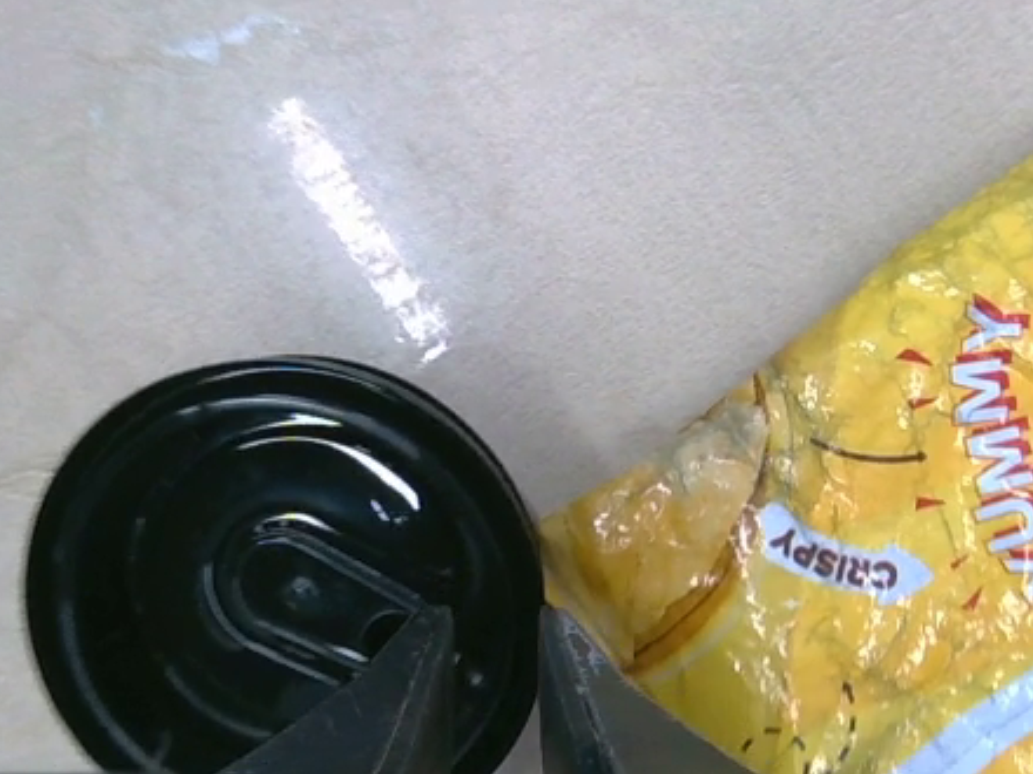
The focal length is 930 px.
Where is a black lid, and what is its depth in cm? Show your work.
Location: (252, 524)
Opposite edges: (30, 552), (540, 593)
Size in pixels = √((540 − 30)² + (593 − 552)²) = 512 px
True size ≈ 9.0 cm
Depth = focal length × true size / size in pixels = 930 × 9.0 / 512 = 16.3 cm
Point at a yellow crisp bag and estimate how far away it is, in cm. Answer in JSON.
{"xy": [930, 566], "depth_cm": 16.3}
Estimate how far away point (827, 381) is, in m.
0.163
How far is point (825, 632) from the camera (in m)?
0.165
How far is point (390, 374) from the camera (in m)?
0.193
